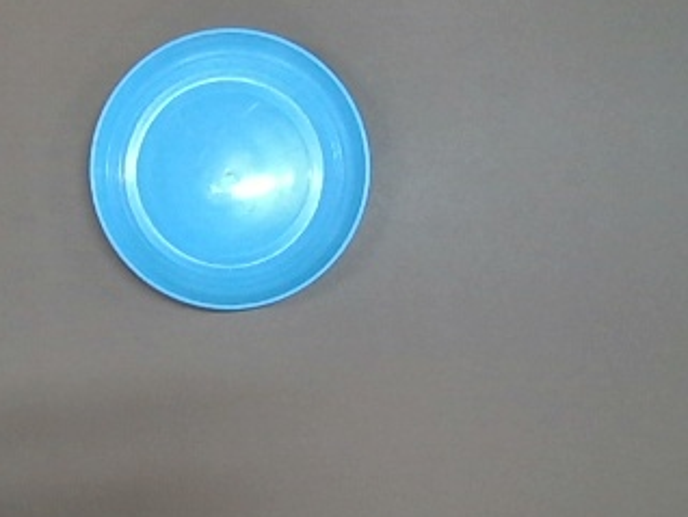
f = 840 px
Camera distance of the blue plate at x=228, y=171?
60.4 centimetres
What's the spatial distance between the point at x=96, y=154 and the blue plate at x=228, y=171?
9.5 centimetres
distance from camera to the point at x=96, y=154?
58.0 centimetres
